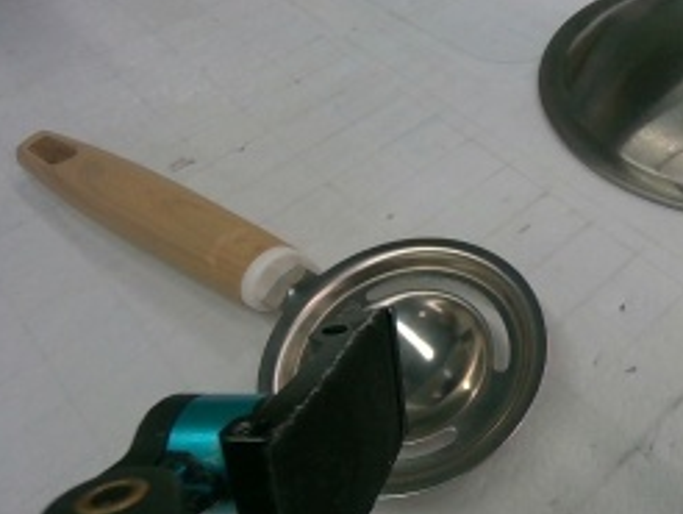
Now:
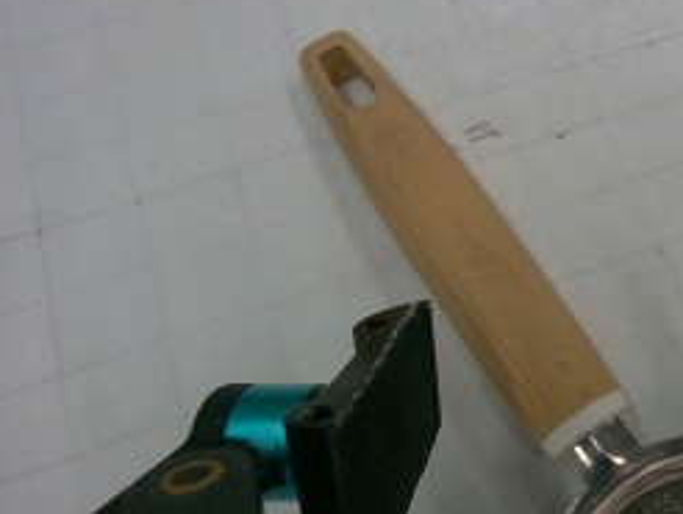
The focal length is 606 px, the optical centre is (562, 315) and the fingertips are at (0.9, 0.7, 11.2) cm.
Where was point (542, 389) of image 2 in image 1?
[229, 259]
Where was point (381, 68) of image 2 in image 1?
[85, 143]
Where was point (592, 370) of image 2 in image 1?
[261, 236]
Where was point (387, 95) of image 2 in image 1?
[88, 151]
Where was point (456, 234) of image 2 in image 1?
[149, 200]
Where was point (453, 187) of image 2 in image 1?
[146, 178]
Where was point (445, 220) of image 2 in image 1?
[140, 196]
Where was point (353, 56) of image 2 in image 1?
[58, 140]
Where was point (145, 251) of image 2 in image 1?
out of view
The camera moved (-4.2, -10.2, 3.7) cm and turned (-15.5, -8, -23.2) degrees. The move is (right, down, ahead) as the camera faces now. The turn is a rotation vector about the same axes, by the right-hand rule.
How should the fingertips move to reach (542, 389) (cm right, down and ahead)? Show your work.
In image 1: (229, 259)
Lens distortion: small
With the camera's turn undone = (229, 259) rotated by (15.5, 8, 23.2) degrees = (388, -19)
Parallax in y = -19 - 389 = -408 px
Pixels from centre = -19 - 315 = -334 px
Depth = (focal length × move down - pixels from centre × move ahead) / parallax = (606 × (-10.2) - (-334) × 3.7) / (-408) = (-6181.2 - (-1235.8)) / (-408) = -4945.4 / (-408) = 12.1 cm
Right of the camera = (x - centre x) × depth / focal length = (542 - 562) × 12.1 / 606 = -0.4 cm
Down from the camera = (y - centre y) × depth / focal length = (389 - 315) × 12.1 / 606 = 1.5 cm
Offset = (right, down, depth) - fingertips = (-0.4, 1.5, 12.1) - (0.9, 0.7, 11.2) = (-1.3, 0.8, 0.9) cm
Would the fingertips close on that exact spot? maybe
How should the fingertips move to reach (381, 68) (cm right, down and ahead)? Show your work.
In image 1: (85, 143)
Lens distortion: small
With the camera's turn undone = (85, 143) rotated by (15.5, 8, 23.2) degrees = (287, -204)
Parallax in y = -204 - 68 = -272 px
Pixels from centre = -204 - 315 = -519 px
Depth = (focal length × move down - pixels from centre × move ahead) / parallax = (606 × (-10.2) - (-519) × 3.7) / (-272) = (-6181.2 - (-1920.3)) / (-272) = -4260.9 / (-272) = 15.7 cm
Right of the camera = (x - centre x) × depth / focal length = (381 - 562) × 15.7 / 606 = -4.7 cm
Down from the camera = (y - centre y) × depth / focal length = (68 - 315) × 15.7 / 606 = -6.4 cm
Offset = (right, down, depth) - fingertips = (-4.7, -6.4, 15.7) - (0.9, 0.7, 11.2) = (-5.6, -7.1, 4.5) cm
Would the fingertips close on that exact spot? no
